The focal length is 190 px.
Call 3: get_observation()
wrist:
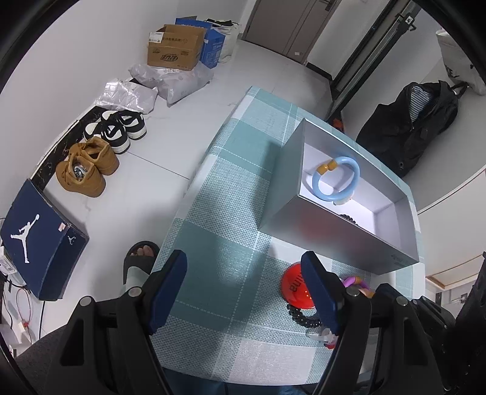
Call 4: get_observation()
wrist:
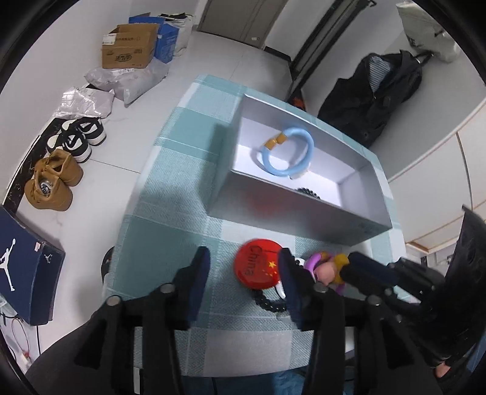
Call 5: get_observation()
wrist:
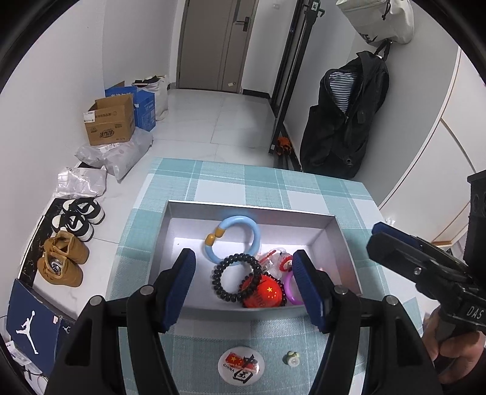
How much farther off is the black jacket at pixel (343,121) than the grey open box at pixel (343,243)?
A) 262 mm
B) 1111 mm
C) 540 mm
A)
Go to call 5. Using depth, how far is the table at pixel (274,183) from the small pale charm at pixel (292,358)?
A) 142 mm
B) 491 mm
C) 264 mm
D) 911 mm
C)
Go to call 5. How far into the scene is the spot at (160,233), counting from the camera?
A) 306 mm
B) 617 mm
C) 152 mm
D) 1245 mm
C)
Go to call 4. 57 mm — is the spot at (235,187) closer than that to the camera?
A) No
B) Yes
A)
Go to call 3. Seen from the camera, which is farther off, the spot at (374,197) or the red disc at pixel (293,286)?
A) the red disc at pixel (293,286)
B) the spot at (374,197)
B)
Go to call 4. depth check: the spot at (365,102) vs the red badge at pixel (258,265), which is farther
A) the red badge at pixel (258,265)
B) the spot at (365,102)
B)
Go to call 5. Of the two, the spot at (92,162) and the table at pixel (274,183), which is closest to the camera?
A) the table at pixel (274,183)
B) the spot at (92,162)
A)
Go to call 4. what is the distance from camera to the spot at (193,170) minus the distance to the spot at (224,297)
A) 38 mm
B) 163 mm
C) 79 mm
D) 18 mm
A)
